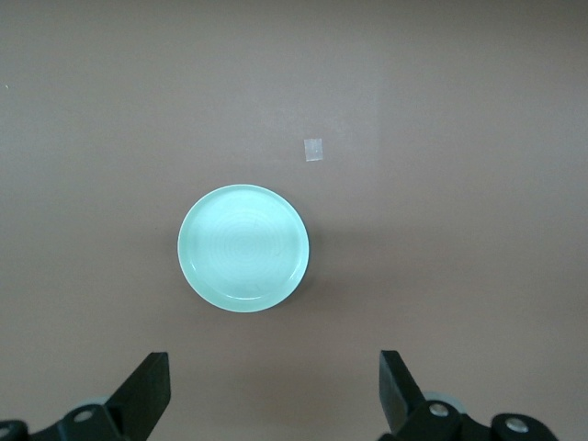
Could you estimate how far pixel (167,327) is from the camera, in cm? Somewhere near 53.3 cm.
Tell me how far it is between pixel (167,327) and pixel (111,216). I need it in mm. Around 183 mm, point to point.
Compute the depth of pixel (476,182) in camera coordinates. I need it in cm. The camera is 50.6 cm from pixel (476,182).
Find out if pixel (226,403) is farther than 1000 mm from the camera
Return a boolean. false
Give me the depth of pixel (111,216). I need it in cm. Its depth is about 50.9 cm.
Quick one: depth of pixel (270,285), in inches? It's 20.6 in away.
